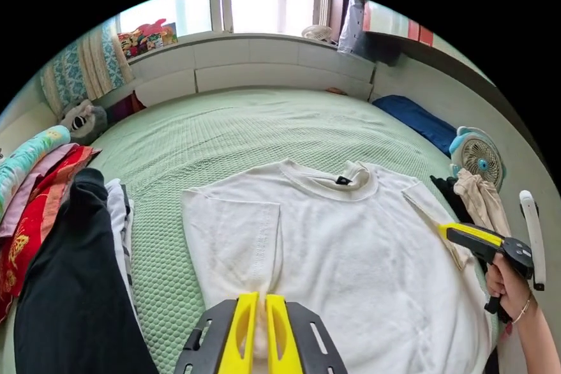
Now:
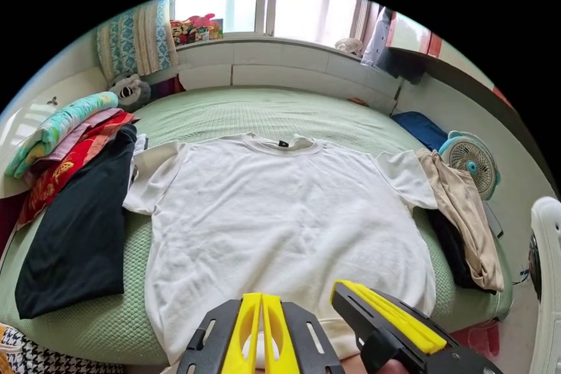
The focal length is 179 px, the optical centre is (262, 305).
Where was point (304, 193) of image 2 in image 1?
[400, 271]
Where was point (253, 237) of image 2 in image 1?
[378, 370]
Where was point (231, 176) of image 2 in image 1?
[308, 256]
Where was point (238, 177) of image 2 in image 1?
[319, 258]
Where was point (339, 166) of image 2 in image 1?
[406, 209]
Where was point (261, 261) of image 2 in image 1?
out of view
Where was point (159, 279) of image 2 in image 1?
out of view
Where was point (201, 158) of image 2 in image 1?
[238, 217]
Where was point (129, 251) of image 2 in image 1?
out of view
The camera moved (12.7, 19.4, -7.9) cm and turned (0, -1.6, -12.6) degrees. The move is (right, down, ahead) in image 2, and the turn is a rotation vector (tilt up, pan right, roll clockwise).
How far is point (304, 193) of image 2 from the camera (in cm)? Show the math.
Same point in image 1: (400, 271)
Lens distortion: too large to triangulate
Depth by eye ≈ 27.4 cm
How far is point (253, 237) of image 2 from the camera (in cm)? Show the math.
Same point in image 1: (378, 370)
Lens distortion: too large to triangulate
Depth by eye ≈ 24.2 cm
